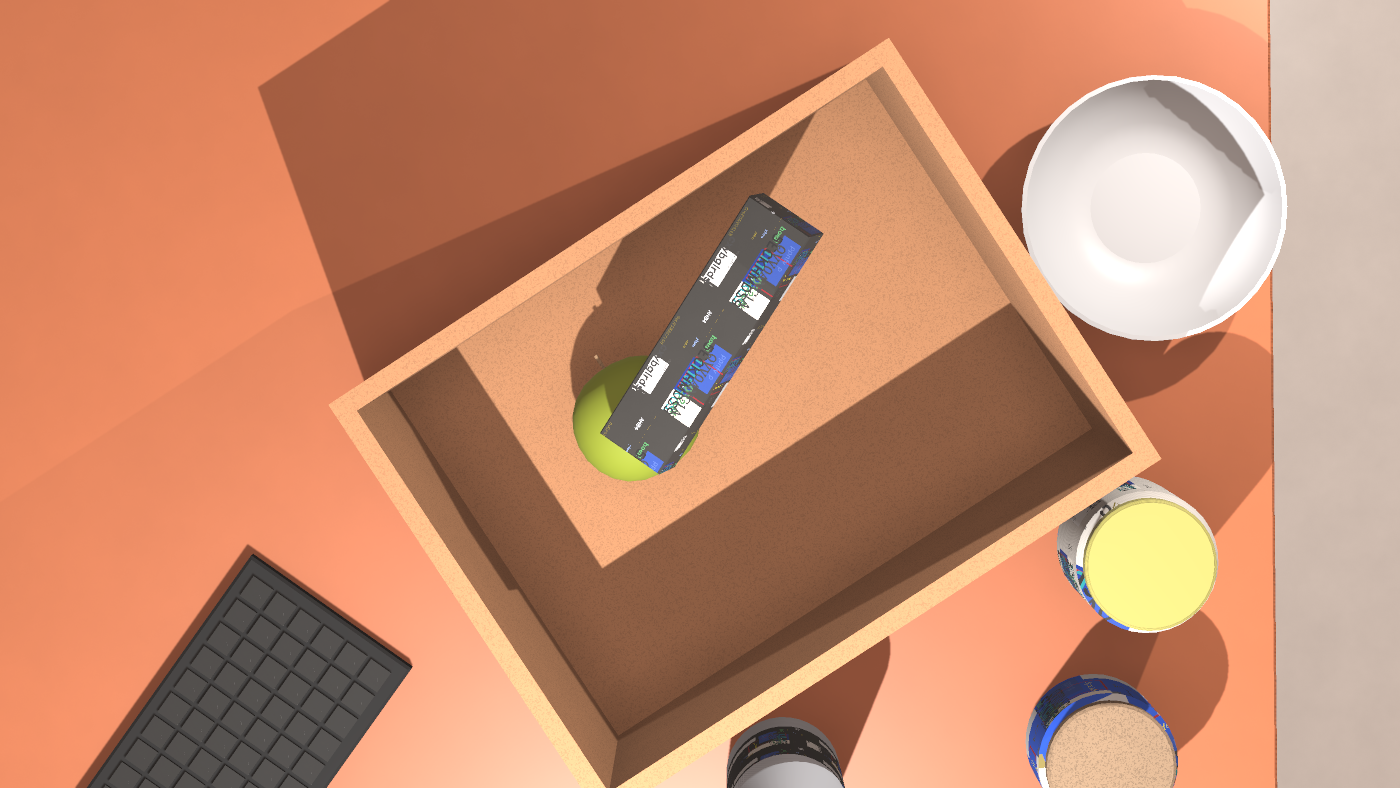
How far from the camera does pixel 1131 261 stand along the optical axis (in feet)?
7.35

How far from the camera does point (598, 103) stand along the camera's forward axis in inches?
88.14

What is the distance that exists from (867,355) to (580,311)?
0.19 meters

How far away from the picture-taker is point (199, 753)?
2247 millimetres

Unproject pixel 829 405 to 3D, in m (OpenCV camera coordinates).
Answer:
(0.086, 0.008, 2.247)

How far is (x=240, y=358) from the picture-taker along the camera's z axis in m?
2.25

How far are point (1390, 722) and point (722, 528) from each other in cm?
115.5

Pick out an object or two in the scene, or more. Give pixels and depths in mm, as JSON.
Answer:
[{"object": "bowl", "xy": [1154, 207], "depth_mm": 2238}]

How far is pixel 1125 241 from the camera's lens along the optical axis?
2239 mm

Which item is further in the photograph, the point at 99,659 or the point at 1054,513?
the point at 99,659

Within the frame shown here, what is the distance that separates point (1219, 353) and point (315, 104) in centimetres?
62.0

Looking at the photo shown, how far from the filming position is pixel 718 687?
218.1 cm

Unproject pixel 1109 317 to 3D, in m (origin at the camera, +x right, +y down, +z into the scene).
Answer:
(0.267, -0.050, 2.211)

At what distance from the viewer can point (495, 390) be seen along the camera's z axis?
2.25 metres

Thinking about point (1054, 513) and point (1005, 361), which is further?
point (1005, 361)

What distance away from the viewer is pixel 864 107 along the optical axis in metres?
2.24

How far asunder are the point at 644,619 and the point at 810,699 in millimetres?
123

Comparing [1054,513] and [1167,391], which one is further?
[1167,391]
